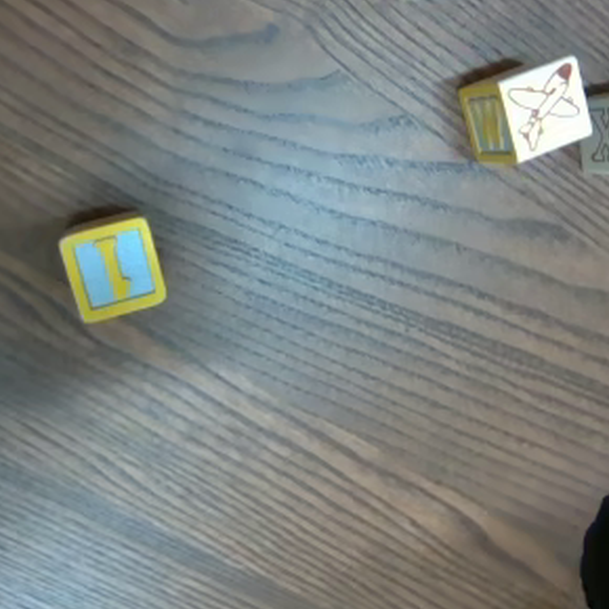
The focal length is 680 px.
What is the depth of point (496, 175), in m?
0.271
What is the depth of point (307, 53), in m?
0.251
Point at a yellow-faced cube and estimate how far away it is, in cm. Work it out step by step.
Position in the image: (108, 255)
Opposite edges: (99, 222), (126, 313)
Size in pixels = sqrt((126 - 99)^2 + (313 - 222)^2) = 95 px
True size: about 3.1 cm
Distance = focal length * true size / size in pixels = 680 * 3.1 / 95 = 22.2 cm
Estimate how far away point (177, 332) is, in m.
0.264
